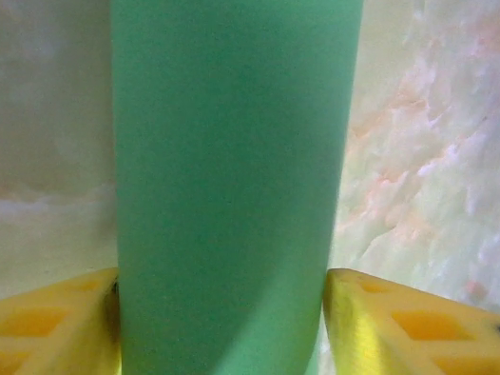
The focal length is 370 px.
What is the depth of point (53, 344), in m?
0.06
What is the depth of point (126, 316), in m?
0.08
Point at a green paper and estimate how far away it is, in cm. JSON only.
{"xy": [237, 12], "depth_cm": 6.4}
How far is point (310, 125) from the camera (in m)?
0.07
